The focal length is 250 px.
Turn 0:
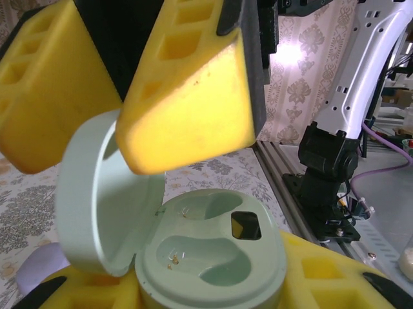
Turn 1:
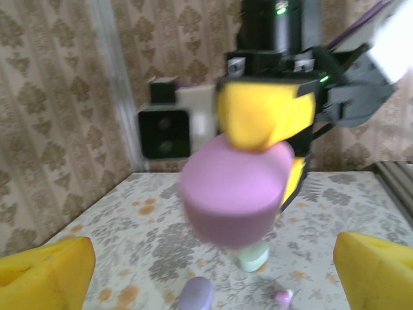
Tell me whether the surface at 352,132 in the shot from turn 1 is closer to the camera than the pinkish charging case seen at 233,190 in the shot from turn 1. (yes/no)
No.

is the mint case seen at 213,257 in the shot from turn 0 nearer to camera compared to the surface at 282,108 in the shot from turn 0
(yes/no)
Yes.

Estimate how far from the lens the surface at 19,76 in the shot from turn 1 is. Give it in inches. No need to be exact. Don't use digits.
Twenty inches.

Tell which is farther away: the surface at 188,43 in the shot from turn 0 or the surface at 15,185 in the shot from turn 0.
The surface at 15,185 in the shot from turn 0.

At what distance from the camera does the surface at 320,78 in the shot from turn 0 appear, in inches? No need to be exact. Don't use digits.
Twenty-seven inches.

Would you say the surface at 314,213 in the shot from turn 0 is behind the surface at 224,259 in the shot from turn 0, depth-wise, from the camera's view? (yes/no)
Yes.

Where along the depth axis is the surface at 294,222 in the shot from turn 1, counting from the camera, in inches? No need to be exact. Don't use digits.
Nineteen inches.

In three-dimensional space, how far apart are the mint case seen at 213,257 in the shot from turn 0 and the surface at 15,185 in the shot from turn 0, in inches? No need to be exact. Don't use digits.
Nineteen inches.

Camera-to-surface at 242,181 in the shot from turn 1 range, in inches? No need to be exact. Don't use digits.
Three inches.

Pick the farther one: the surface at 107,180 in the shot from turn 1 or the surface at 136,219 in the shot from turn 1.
The surface at 107,180 in the shot from turn 1.

